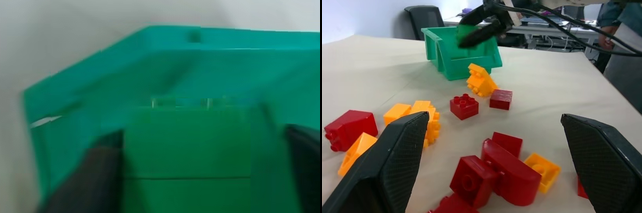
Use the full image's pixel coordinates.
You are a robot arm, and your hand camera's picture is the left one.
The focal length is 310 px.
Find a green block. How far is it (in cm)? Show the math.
Pixel: (186, 173)
Endpoints: (124, 180), (250, 180)
Apparent size = 250 − 124 = 126 px
Real size ≈ 3.5 cm
Distance from the camera = focal length × real size ÷ apparent size = 310 × 3.5 ÷ 126 = 8.6 cm
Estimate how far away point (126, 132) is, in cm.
8.6
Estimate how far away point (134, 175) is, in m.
0.084
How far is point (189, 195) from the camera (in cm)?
8.5
